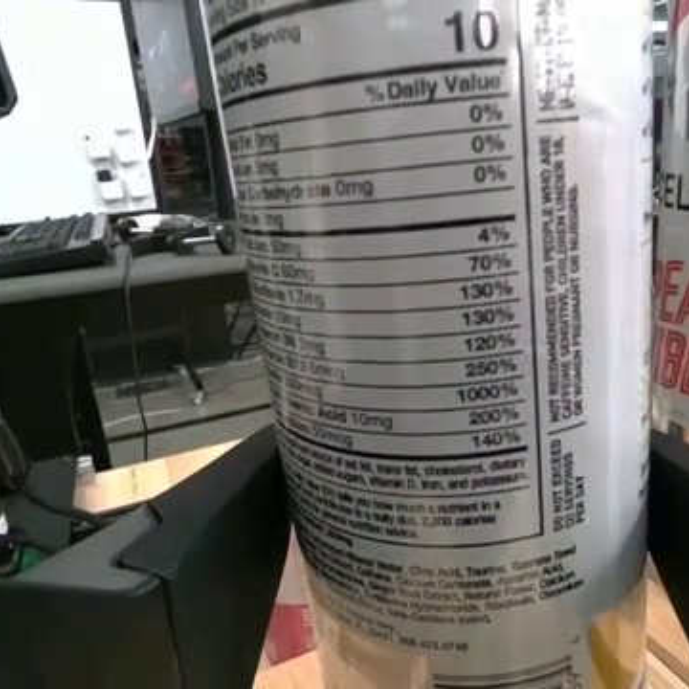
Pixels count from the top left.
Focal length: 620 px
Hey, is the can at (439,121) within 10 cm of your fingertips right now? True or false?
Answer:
true
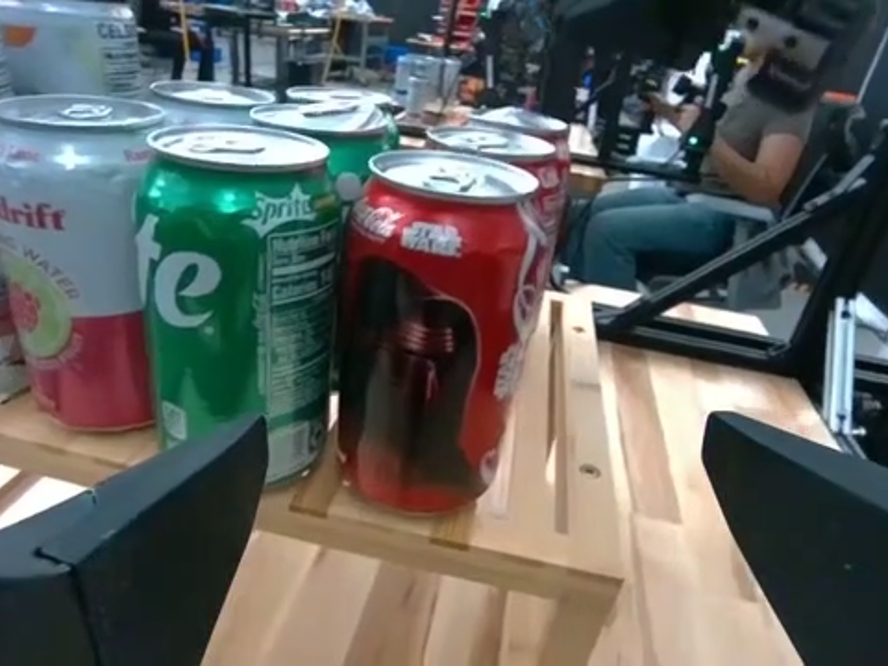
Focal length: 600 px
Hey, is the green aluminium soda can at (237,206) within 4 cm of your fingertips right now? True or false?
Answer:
false
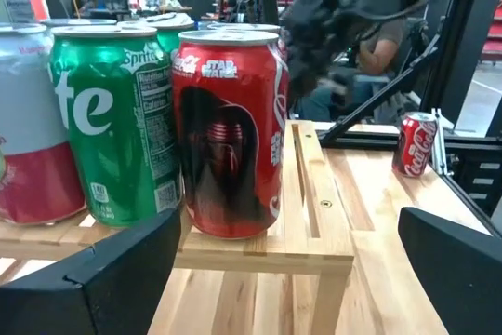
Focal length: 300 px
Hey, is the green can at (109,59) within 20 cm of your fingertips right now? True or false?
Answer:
true
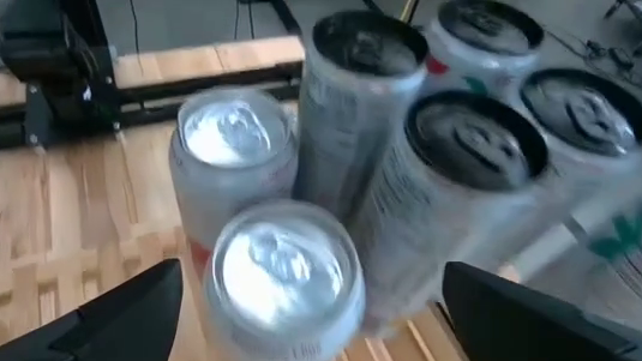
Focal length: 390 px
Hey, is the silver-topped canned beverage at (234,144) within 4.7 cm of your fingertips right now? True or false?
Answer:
false
